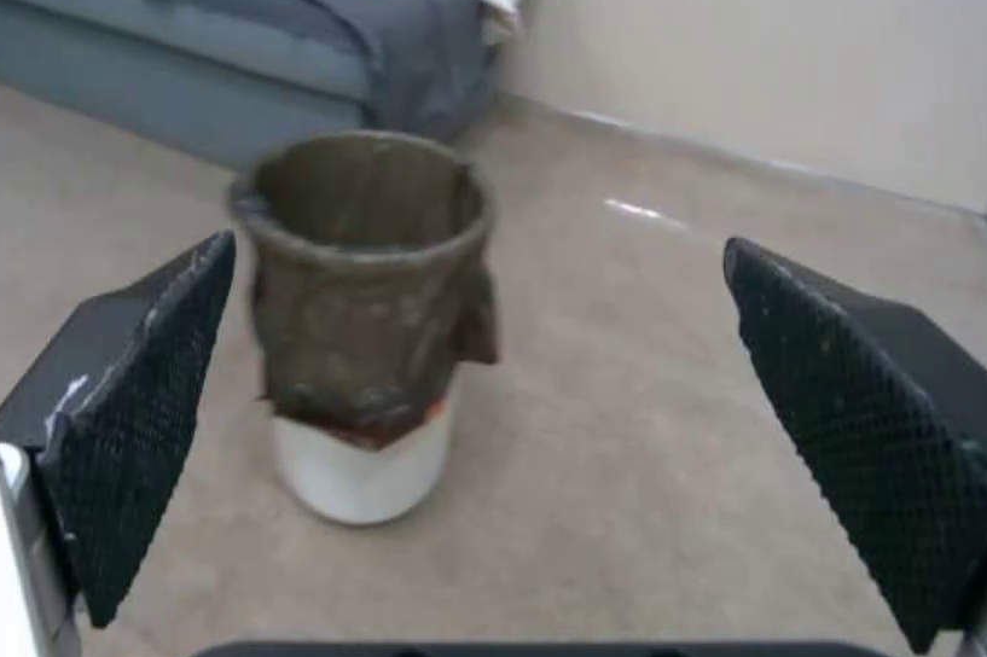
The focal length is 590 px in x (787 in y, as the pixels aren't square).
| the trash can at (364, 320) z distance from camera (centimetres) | 48 |
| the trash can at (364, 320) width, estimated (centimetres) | 22 |
